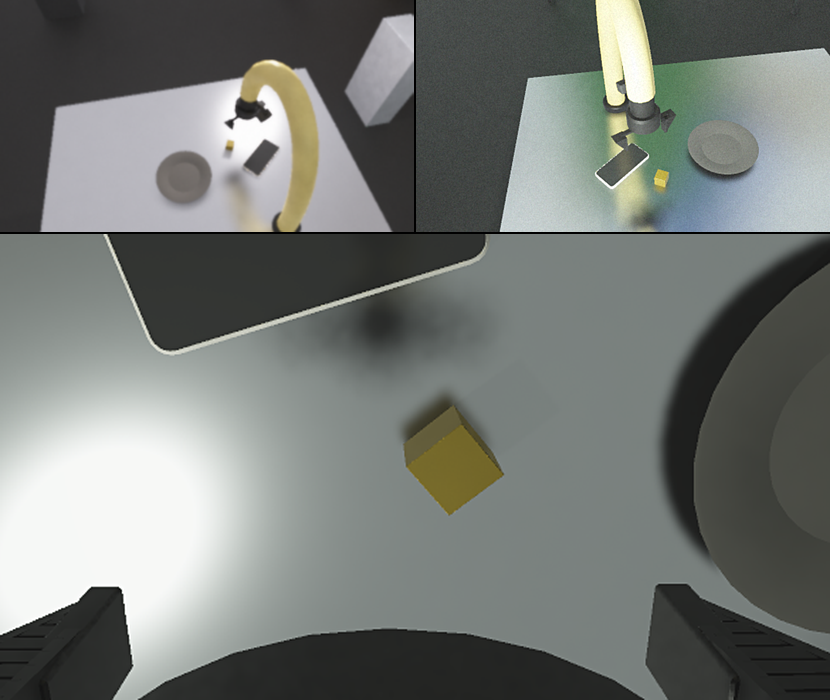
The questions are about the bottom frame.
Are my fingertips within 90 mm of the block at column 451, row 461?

Nope

